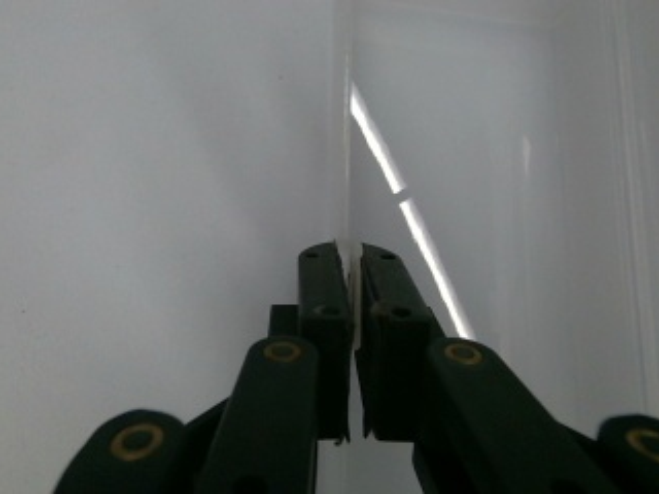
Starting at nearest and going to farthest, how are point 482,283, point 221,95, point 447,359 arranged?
point 447,359
point 482,283
point 221,95

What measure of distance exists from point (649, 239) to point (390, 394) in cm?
8.1

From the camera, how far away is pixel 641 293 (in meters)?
0.11

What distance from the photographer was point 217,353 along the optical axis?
113 millimetres

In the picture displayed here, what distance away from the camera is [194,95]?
12.0cm

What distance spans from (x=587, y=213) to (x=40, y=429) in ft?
0.46

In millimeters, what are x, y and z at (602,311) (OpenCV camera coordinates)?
(62, 15, 105)

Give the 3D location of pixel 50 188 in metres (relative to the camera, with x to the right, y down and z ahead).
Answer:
(-0.071, -0.015, 0.109)

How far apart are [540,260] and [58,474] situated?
0.12 m

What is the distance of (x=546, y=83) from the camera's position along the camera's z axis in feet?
0.39

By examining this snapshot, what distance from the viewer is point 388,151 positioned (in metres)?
0.11

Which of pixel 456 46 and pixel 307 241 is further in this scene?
pixel 456 46

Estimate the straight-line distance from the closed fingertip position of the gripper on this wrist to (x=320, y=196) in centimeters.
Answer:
2.0

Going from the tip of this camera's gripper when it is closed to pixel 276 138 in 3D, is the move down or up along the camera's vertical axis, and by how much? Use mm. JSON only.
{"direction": "up", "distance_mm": 36}

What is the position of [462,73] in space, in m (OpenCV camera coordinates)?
(0.039, -0.051, 0.134)

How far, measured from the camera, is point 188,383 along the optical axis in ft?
0.36

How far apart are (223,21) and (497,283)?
101 millimetres

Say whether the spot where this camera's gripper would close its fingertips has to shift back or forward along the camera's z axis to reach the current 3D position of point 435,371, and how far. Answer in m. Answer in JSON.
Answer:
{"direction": "back", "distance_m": 0.046}

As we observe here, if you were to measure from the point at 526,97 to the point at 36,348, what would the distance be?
136 mm

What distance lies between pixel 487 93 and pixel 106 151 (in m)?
0.11

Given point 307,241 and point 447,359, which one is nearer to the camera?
point 447,359

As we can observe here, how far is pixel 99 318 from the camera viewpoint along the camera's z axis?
4.23 inches

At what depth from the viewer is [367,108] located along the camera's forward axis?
129 mm

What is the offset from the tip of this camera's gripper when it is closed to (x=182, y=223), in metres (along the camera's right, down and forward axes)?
(-0.040, -0.013, 0.002)

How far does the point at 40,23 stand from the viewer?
0.371ft

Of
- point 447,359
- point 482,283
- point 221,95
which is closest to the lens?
point 447,359

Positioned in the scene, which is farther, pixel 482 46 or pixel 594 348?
pixel 482 46
